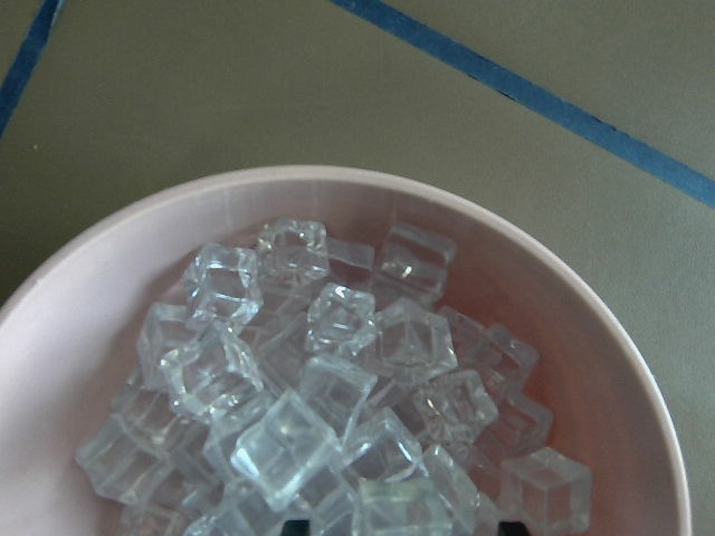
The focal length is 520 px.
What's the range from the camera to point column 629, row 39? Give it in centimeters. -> approx. 22.1 centimeters
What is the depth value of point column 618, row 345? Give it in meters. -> approx. 0.131 meters
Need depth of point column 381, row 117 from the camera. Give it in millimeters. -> approx. 224 millimeters
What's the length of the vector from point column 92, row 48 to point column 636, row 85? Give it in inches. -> approx. 9.3 inches
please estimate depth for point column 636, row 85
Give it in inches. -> approx. 8.7 inches
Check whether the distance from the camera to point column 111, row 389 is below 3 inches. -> no
